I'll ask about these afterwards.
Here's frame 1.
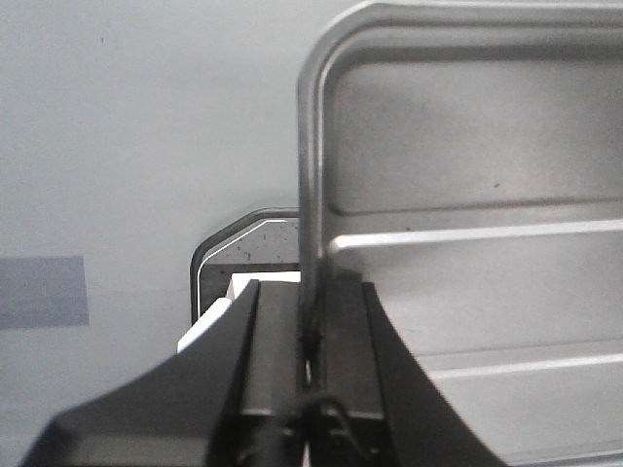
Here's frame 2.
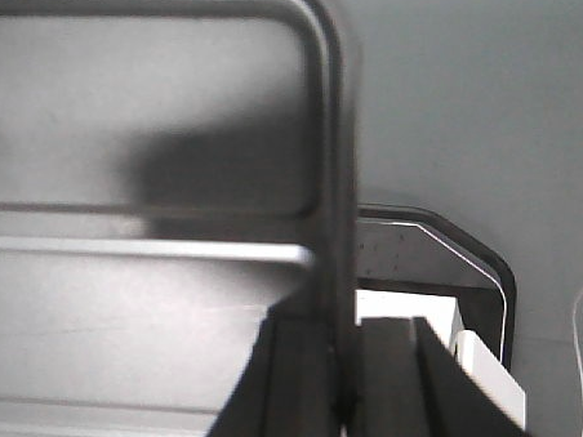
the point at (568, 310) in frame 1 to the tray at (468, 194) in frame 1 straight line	6.0cm
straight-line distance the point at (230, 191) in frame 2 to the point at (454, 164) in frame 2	86.1cm
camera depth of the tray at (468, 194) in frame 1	14.5cm
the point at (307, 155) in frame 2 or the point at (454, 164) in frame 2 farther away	The point at (454, 164) in frame 2
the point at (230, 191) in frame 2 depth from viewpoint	13.0cm
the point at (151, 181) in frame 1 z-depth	90.4cm
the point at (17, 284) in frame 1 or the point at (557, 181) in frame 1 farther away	The point at (17, 284) in frame 1
